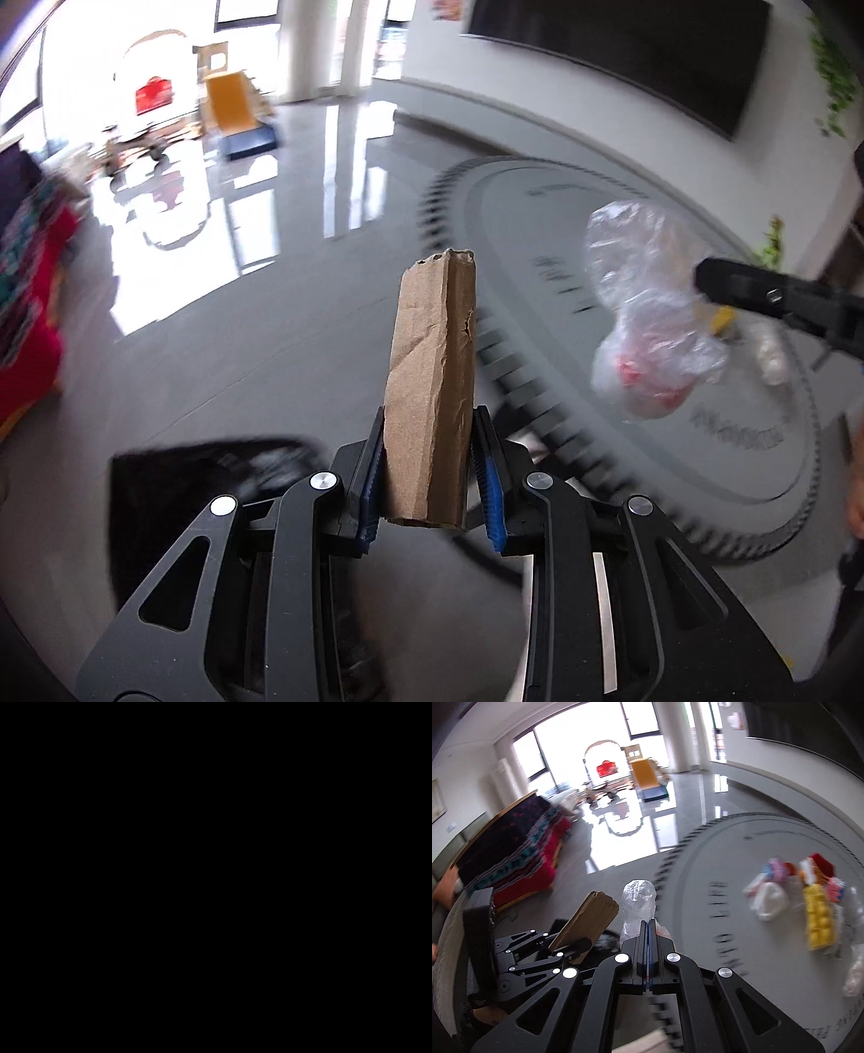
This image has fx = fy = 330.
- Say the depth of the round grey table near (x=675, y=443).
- 20.1 centimeters
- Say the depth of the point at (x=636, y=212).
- 11.6 centimeters
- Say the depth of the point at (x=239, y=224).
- 99.0 centimeters
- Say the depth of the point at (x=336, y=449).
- 57.7 centimeters
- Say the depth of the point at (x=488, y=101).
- 148.1 centimeters
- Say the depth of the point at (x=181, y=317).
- 69.3 centimeters
